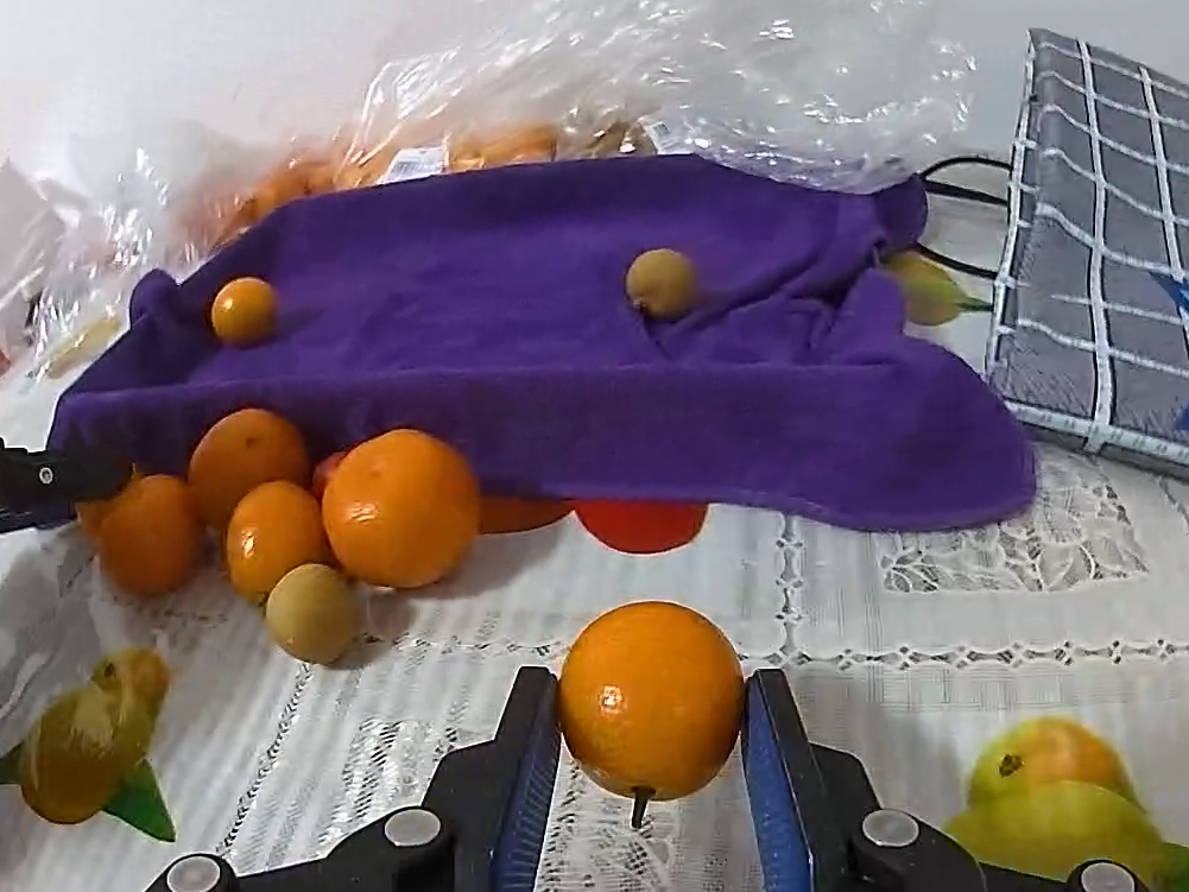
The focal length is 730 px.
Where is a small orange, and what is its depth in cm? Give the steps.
Position in the image: (402, 495)
Opposite edges: (401, 429), (401, 588)
Size in the image = 588 - 429 = 159 px
Real size ≈ 4.1 cm
Distance = focal length × real size / size in the image = 730 × 4.1 / 159 = 18.8 cm
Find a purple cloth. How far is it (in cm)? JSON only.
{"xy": [461, 308], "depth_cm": 30.7}
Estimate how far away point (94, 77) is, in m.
0.48
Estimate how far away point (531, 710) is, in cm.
10.6
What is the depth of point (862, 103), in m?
0.31
